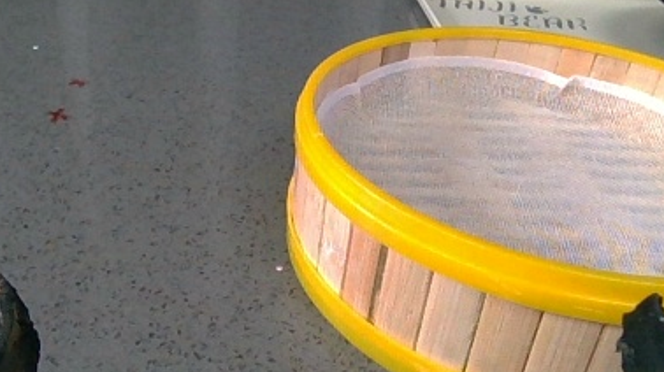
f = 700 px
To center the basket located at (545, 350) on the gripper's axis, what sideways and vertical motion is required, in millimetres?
Aligning the claw with the basket located at (545, 350) in the end effector's frame takes 80 millimetres to the right and 83 millimetres down.
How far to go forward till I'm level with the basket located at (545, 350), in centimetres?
The forward distance from the fingertips along the approach axis to the basket located at (545, 350) is 8.5 centimetres.
